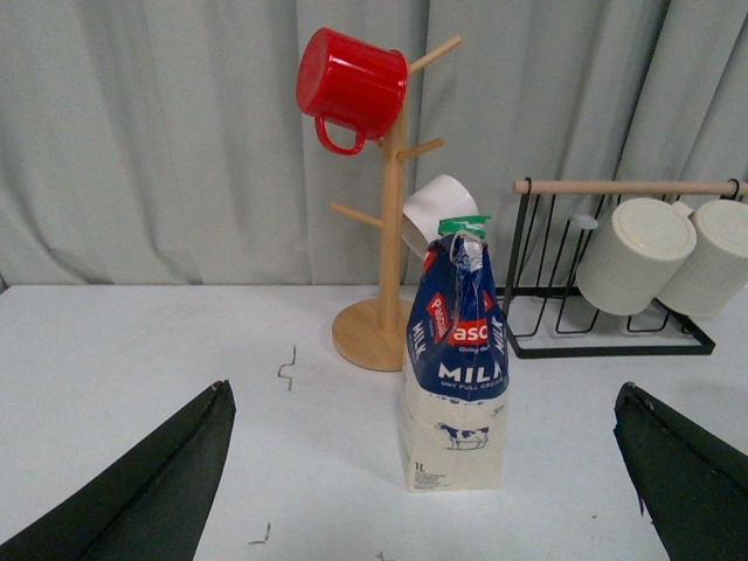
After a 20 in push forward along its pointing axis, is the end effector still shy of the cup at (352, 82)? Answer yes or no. No.
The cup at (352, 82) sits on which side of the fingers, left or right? left
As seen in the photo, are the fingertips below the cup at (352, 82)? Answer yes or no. Yes.
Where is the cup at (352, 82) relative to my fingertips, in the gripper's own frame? Left 1.0 in, then up 1.1 in, then forward 12.3 in.
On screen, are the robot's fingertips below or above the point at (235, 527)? Above.
